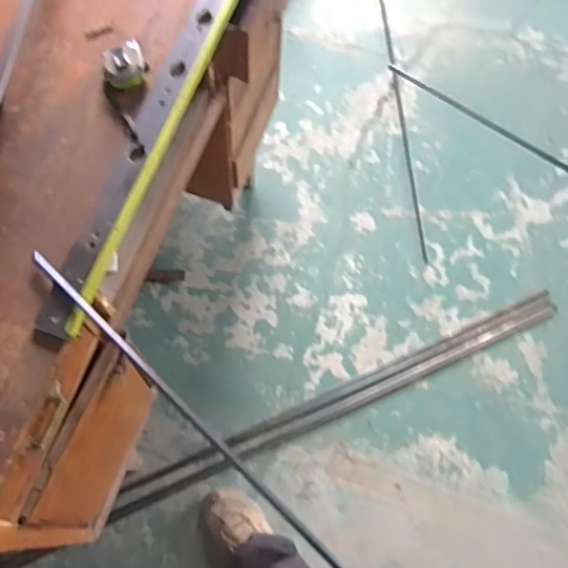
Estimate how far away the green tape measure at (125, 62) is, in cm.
84.2
